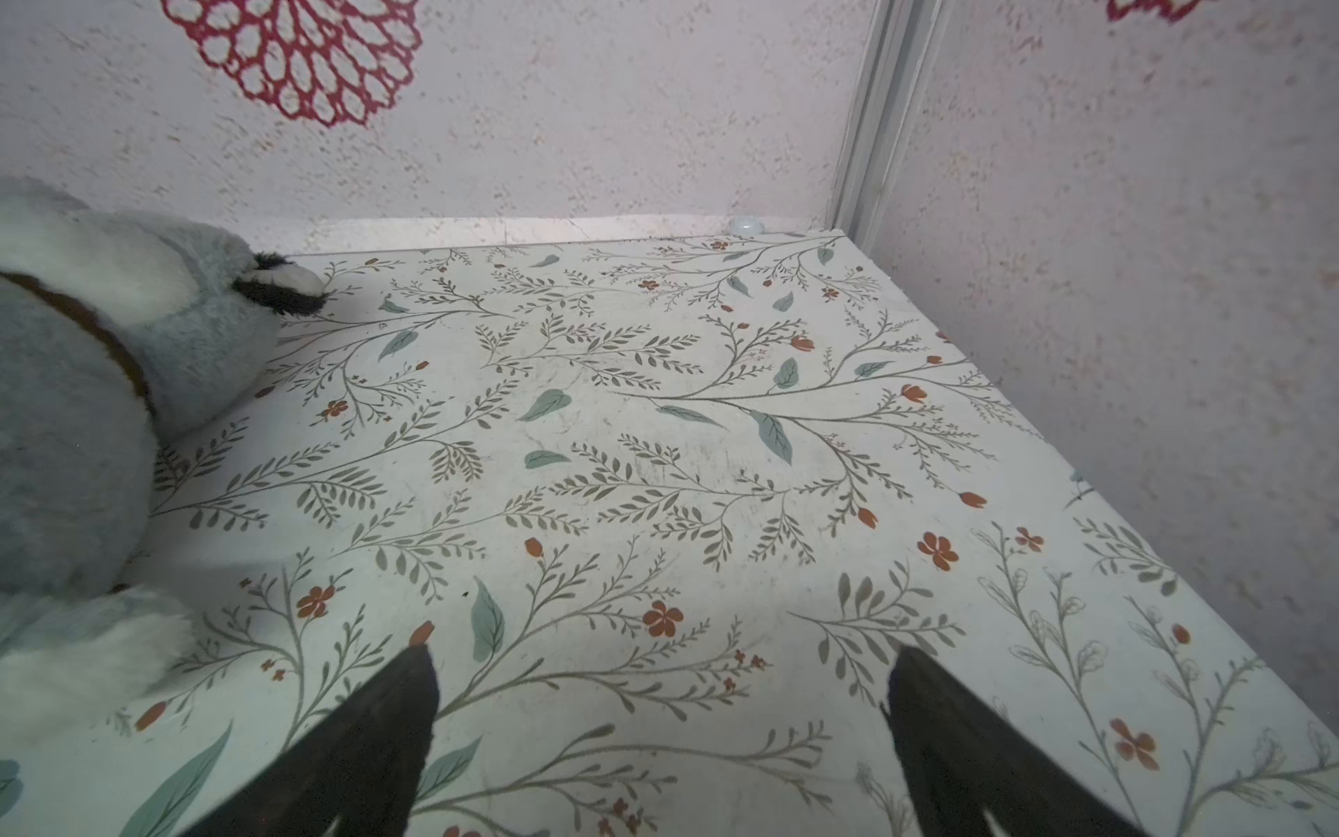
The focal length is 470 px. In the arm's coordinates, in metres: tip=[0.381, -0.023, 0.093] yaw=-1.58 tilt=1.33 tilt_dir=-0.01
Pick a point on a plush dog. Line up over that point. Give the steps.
Plush dog: pixel (141, 303)
Going straight down, the gripper lands at: (663, 794)
Error right in the image ≈ -0.226 m
Error up in the image ≈ 0.138 m
Image right, in the arm's axes = (cos(yaw), sin(yaw)) = (cos(-1.58), sin(-1.58)) = (-0.009, -1.000)
Image up, in the arm's axes = (-sin(yaw), cos(yaw)) = (1.000, -0.009)
Move = error right × image right + error up × image up = -0.226 × (-0.009, -1.000) + 0.138 × (1.000, -0.009) = (0.140, 0.225) m
Target = tip + move = (0.381, -0.023) + (0.140, 0.225) = (0.521, 0.202) m
Length of the move = √(0.140² + 0.225²) = 0.265 m
Already lined up (within 0.02 m)? 0.265 ≥ 0.02, so no
